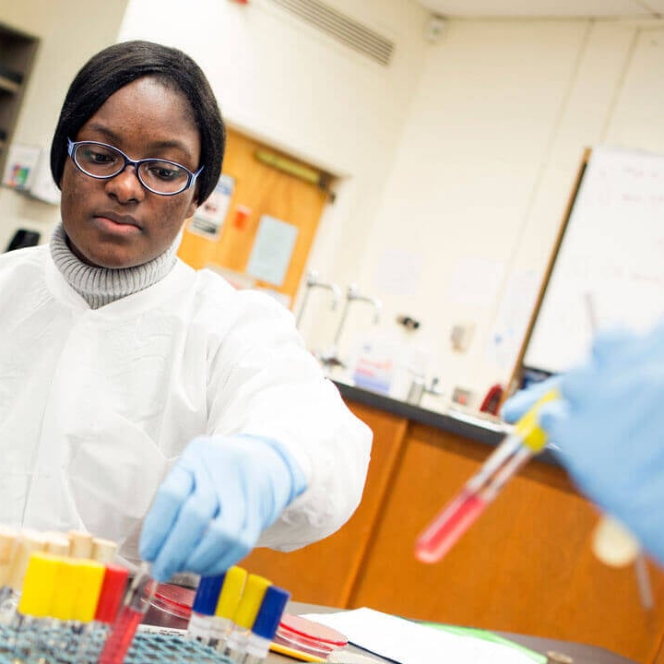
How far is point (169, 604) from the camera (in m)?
1.076
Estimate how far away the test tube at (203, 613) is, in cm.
89.6
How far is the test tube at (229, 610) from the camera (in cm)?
89.2
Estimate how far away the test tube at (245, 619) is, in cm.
89.6
